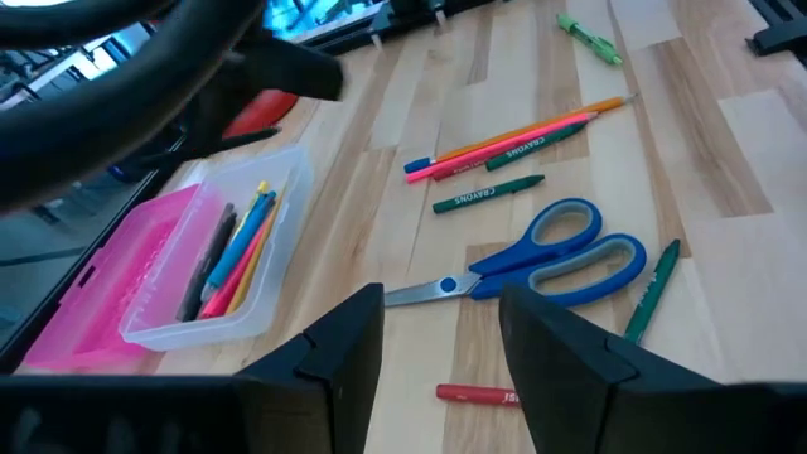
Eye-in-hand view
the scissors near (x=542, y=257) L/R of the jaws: Right.
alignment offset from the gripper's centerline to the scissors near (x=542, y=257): Right: 7 cm, then down: 5 cm.
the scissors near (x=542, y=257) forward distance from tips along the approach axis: 14 cm.
